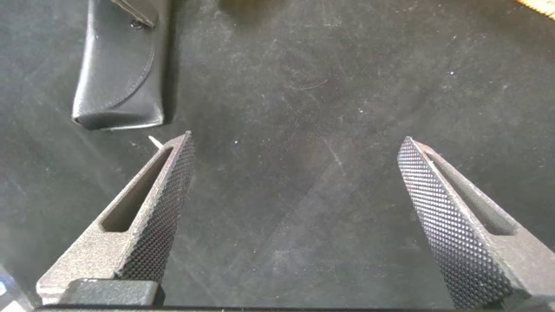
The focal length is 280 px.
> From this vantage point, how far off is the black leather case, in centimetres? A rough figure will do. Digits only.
23
